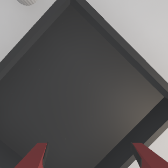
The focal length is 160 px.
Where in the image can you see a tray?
[68,102]

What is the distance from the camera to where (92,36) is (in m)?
0.165

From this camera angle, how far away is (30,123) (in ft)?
0.588

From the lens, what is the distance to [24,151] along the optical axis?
0.186 meters

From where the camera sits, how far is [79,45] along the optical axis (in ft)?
0.543

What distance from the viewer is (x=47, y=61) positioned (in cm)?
16.6

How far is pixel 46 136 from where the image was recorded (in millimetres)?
185

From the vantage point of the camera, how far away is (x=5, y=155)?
0.557ft

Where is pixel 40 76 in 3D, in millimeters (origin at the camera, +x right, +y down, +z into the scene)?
(-48, -8, 168)

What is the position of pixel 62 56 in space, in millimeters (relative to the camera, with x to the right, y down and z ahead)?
(-23, -30, 166)

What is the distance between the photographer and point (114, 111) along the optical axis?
18.7 cm
